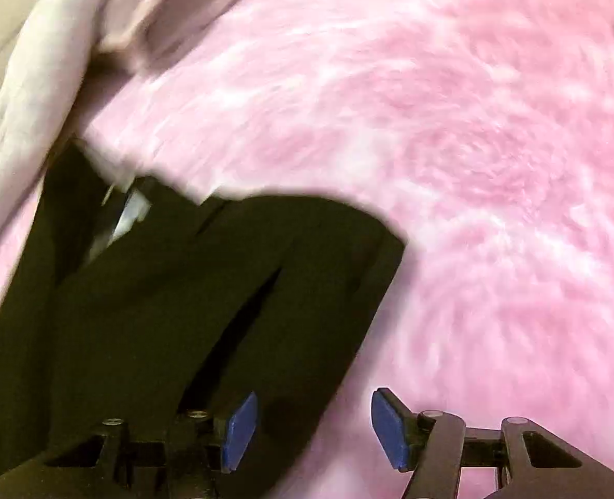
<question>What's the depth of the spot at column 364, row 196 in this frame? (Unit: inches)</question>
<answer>The distance between the lens and the spot at column 364, row 196 is 11.5 inches.</answer>
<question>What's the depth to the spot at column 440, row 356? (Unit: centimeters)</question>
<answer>The depth of the spot at column 440, row 356 is 21.6 centimeters.</answer>
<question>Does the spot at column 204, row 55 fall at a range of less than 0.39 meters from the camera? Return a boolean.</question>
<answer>false</answer>
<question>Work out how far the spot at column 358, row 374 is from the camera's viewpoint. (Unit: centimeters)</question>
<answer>Along the camera's viewing axis, the spot at column 358, row 374 is 22.6 centimeters out.</answer>
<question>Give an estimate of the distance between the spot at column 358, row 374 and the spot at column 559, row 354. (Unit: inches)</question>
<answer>Measured point to point, the spot at column 358, row 374 and the spot at column 559, row 354 are 4.9 inches apart.</answer>
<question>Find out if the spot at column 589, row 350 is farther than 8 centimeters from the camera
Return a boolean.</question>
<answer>true</answer>
